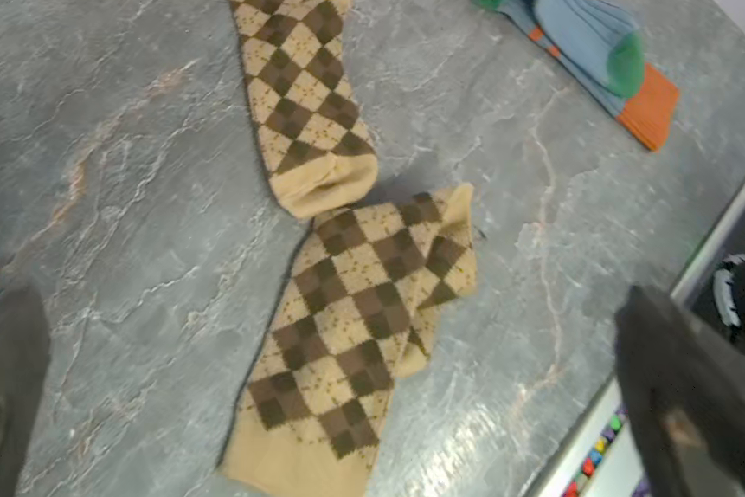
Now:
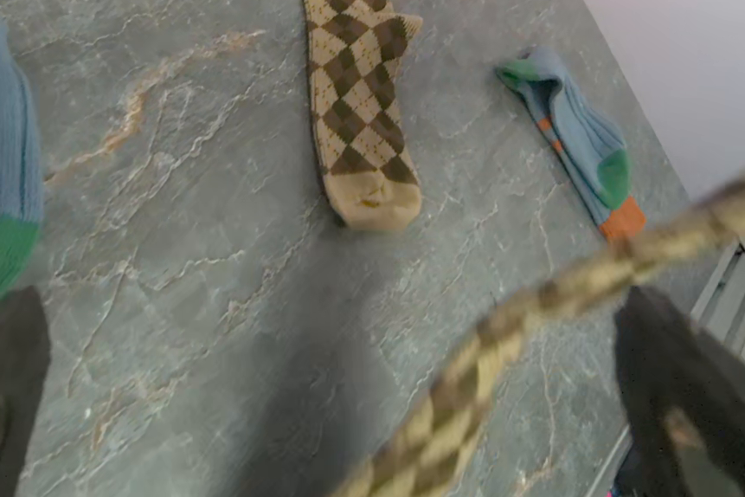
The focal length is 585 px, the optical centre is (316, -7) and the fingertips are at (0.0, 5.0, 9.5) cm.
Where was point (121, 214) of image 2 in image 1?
[78, 270]
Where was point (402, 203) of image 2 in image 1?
[357, 176]
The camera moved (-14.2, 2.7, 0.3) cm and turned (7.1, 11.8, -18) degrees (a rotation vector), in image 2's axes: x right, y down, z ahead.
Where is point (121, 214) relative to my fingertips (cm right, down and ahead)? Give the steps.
Match in image 1: (78, 270)
Lens distortion: small
Without the rotation = (78, 270) rotated by (-7.1, -11.8, 18) degrees = (-207, 281)
Parallax in x = -207 - 121 = -328 px
Pixels from centre = -207 - 316 = -523 px
Depth = (focal length * move right - pixels from centre * move ahead) / parallax = (585 * (-14.2) - (-523) * 0.3) / (-328) = (-8307 - (-156.9)) / (-328) = -8150.1 / (-328) = 24.8 cm
Right of the camera ~ -8.3 cm
Down from the camera ~ 8.8 cm
From the fingertips = (right, down, depth) - fingertips = (-8.3, 8.8, 24.8) - (0.0, 5.0, 9.5) = (-8.3, 3.8, 15.3) cm
Between the fingers? no
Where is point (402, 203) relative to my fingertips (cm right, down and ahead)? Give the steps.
Match in image 1: (357, 176)
Lens distortion: small
Without the rotation = (357, 176) rotated by (-7.1, -11.8, 18) degrees = (162, 247)
Parallax in x = 162 - 402 = -240 px
Pixels from centre = 162 - 316 = -154 px
Depth = (focal length * move right - pixels from centre * move ahead) / parallax = (585 * (-14.2) - (-154) * 0.3) / (-240) = (-8307 - (-46.2)) / (-240) = -8260.8 / (-240) = 34.4 cm
Right of the camera ~ 5.0 cm
Down from the camera ~ 11.6 cm
From the fingertips = (right, down, depth) - fingertips = (5.0, 11.6, 34.4) - (0.0, 5.0, 9.5) = (5.0, 6.6, 24.9) cm
Between the fingers? no
